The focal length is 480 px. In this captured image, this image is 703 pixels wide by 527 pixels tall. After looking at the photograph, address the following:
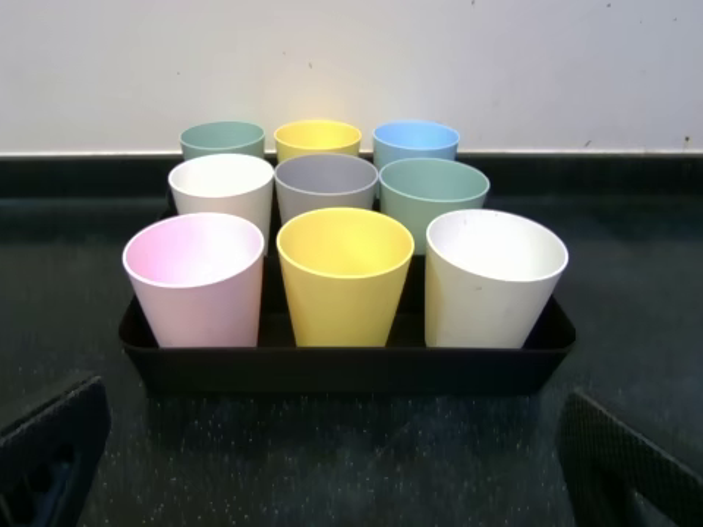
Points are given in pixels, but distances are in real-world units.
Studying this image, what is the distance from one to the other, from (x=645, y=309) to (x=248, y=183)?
0.309 metres

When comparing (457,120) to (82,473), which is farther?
(457,120)

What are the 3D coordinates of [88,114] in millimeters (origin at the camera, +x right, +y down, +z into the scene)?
(-254, -144, 435)

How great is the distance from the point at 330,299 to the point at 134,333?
120 millimetres

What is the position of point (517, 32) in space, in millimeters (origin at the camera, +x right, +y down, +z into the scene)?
(147, -205, 435)

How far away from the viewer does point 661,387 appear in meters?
0.306

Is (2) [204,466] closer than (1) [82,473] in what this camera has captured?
No

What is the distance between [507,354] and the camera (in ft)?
0.881

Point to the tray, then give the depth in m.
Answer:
[347, 366], 0.265 m

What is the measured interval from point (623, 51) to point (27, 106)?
0.558m

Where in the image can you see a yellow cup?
(346,274)

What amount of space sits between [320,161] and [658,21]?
0.334 metres

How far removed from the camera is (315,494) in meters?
0.230

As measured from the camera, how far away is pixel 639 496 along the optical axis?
0.069m

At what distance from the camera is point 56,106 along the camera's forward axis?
42.8cm

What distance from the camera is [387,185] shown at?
14.21 inches

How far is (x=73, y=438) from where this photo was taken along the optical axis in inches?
3.38

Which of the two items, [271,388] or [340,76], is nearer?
[271,388]

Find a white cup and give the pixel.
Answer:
(495, 277)

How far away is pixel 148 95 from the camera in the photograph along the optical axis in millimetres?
432

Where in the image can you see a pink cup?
(194, 278)
